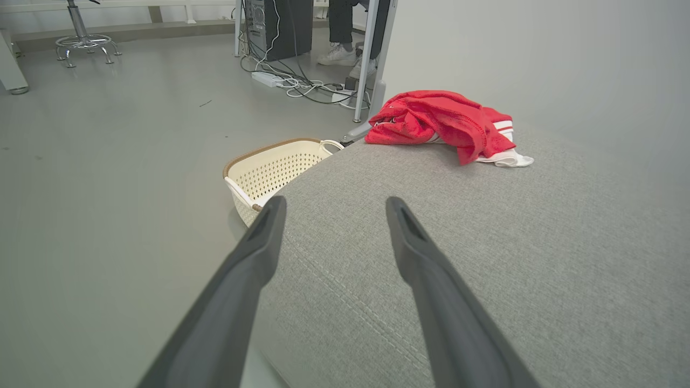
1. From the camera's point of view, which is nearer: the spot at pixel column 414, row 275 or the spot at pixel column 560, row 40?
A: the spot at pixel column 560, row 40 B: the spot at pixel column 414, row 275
B
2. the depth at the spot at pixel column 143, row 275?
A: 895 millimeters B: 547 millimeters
B
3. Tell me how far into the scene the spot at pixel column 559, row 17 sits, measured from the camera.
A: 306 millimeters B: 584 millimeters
B
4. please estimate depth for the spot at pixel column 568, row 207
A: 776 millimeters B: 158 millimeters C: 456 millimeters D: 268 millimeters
D
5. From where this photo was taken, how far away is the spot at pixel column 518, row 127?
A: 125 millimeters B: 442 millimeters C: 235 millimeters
B
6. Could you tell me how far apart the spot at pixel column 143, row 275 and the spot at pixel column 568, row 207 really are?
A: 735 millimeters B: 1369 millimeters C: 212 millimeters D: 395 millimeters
A
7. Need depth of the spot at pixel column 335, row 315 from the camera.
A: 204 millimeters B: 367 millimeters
A
